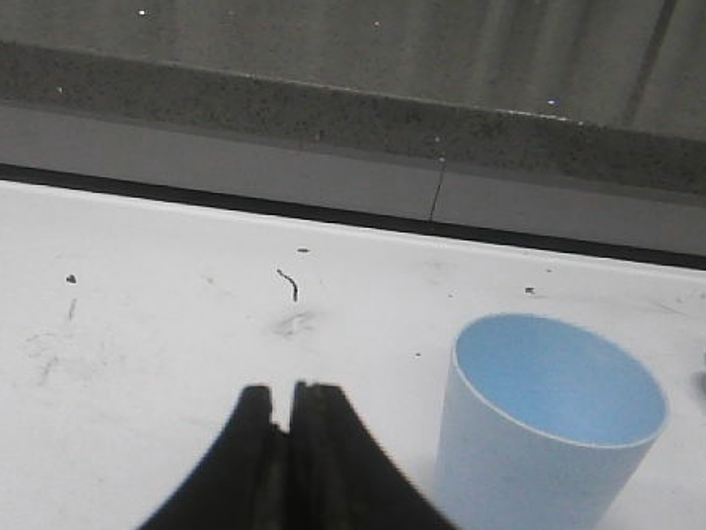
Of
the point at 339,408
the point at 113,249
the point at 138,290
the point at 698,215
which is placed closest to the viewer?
the point at 339,408

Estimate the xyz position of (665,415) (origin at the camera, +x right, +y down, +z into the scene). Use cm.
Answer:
(10.5, 5.1, 27.2)

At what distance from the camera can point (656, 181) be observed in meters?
0.533

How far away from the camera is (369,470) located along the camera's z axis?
0.090m

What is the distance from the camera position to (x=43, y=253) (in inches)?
17.48

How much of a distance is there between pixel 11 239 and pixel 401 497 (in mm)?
424

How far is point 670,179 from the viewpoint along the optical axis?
1.745 ft

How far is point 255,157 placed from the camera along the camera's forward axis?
1.693 ft

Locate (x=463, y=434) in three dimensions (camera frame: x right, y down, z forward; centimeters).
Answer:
(3.9, 6.0, 27.8)

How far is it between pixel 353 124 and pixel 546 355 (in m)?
0.238

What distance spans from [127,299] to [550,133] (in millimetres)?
286

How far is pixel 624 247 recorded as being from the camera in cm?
56.9

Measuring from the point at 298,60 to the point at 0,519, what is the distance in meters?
0.350

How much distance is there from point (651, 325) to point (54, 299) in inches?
13.91

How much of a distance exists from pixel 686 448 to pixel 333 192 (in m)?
0.263

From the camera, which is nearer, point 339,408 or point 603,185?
point 339,408

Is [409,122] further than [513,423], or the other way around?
[409,122]

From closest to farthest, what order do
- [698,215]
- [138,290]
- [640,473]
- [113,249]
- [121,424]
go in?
[121,424] → [640,473] → [138,290] → [113,249] → [698,215]

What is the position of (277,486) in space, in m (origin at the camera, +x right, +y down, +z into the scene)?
(-0.009, 0.026, 0.092)

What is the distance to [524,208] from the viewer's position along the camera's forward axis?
0.544 meters

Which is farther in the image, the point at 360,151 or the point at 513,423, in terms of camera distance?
the point at 360,151

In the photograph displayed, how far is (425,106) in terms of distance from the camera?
1.637 feet

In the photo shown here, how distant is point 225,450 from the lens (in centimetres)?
9.7
